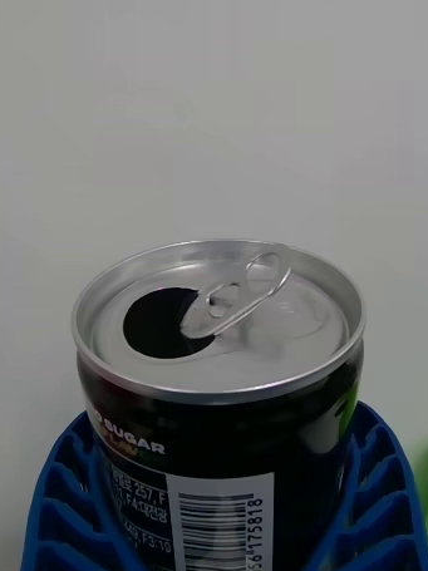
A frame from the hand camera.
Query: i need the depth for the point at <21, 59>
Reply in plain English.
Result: About 19.7 centimeters.
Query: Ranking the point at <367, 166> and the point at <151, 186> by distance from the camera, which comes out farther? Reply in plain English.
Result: The point at <367, 166> is more distant.
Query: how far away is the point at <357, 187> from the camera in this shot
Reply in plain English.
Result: That's 27.2 centimeters.
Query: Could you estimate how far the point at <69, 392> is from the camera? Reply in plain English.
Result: 25.7 centimeters.
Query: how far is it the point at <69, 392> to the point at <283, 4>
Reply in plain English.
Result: I get 21.9 centimeters.
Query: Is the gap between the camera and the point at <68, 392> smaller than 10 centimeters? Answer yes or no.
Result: No.
